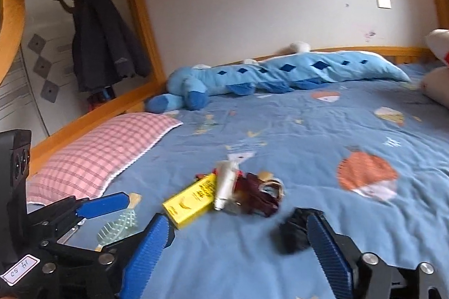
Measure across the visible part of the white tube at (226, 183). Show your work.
Physical size ≈ 8.4 cm
Edge pixels: (225, 205), (228, 160)
Size in pixels = sqrt((228 - 225)^2 + (205 - 160)^2) = 45 px
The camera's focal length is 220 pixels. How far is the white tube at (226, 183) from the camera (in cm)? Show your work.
Depth = focal length * physical size / size in pixels = 220 * 8.4 / 45 = 41.1 cm
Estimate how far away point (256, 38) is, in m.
1.181
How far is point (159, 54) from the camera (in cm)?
135.6
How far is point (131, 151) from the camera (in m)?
0.707
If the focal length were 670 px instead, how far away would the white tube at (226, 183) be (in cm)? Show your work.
Depth = focal length * physical size / size in pixels = 670 * 8.4 / 45 = 125.1 cm
